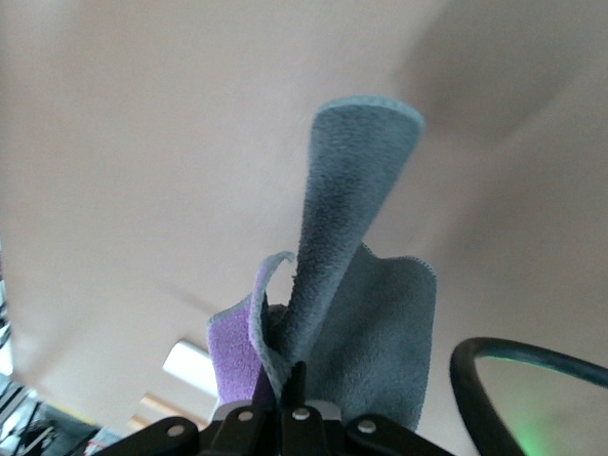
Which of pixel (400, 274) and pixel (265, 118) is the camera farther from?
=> Pixel (265, 118).
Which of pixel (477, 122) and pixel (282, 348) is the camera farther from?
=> Pixel (477, 122).
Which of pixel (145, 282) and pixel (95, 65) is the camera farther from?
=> Pixel (145, 282).
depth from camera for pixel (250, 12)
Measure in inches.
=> Roughly 13.6 in.
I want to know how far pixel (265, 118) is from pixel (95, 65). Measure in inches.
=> Roughly 7.4 in.
